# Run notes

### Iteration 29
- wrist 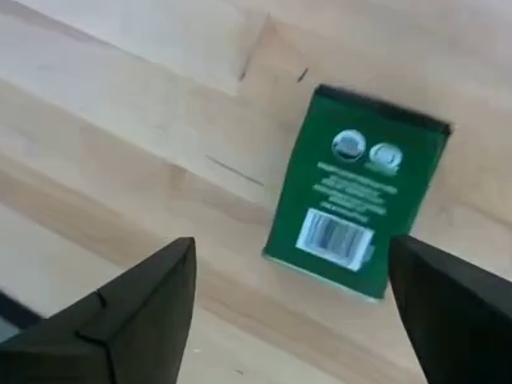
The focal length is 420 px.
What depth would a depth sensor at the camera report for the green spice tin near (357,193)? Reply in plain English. Relative to the camera, the green spice tin near (357,193) sits at a depth of 175mm.

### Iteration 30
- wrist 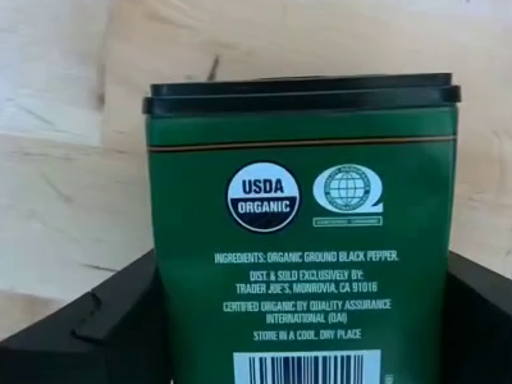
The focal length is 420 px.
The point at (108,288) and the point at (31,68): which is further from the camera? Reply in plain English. Comparing the point at (31,68) and the point at (108,288), the more distant object is the point at (31,68).
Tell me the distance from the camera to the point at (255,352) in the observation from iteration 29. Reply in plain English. The point at (255,352) in the observation from iteration 29 lies at roughly 240mm from the camera.
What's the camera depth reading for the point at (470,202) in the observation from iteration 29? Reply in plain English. Seen from the camera, the point at (470,202) in the observation from iteration 29 lies at a depth of 190mm.
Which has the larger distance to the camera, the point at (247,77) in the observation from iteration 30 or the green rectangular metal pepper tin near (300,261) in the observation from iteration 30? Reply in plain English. Measured from the camera, the farther of the point at (247,77) in the observation from iteration 30 and the green rectangular metal pepper tin near (300,261) in the observation from iteration 30 is the point at (247,77) in the observation from iteration 30.
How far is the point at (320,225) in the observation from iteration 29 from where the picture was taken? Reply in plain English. From the lens, the point at (320,225) in the observation from iteration 29 is about 181mm away.
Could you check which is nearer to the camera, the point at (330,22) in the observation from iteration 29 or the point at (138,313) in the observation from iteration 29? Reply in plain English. Of the point at (330,22) in the observation from iteration 29 and the point at (138,313) in the observation from iteration 29, nearest the camera position is the point at (138,313) in the observation from iteration 29.
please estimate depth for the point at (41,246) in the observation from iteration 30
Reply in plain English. Measured from the camera, the point at (41,246) in the observation from iteration 30 is 119mm away.
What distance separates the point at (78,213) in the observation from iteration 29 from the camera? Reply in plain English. The distance from the camera to the point at (78,213) in the observation from iteration 29 is 257mm.
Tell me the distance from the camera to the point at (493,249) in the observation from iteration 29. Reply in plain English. In camera coordinates, the point at (493,249) in the observation from iteration 29 has a depth of 191mm.
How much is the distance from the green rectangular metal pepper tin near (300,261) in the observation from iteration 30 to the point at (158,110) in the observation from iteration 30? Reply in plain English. As the crow flies, the green rectangular metal pepper tin near (300,261) in the observation from iteration 30 to the point at (158,110) in the observation from iteration 30 is 37mm.
